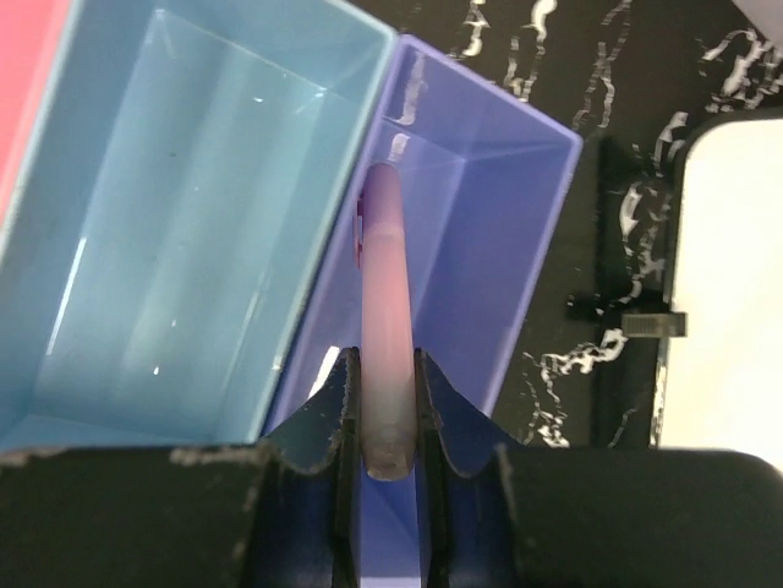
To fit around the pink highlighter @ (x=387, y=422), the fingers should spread 0.5 in.
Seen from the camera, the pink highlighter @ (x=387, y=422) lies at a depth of 4.3 in.
